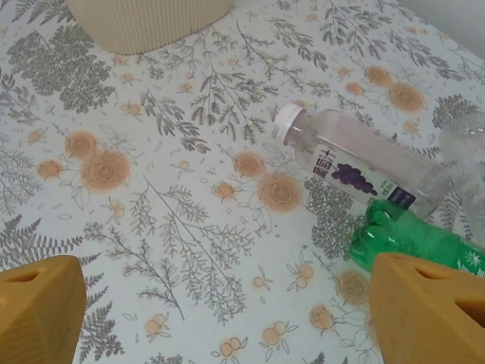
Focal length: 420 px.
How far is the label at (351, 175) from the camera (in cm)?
35.3
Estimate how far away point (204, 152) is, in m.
0.428
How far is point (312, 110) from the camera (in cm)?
46.2
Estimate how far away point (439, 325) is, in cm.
6.6
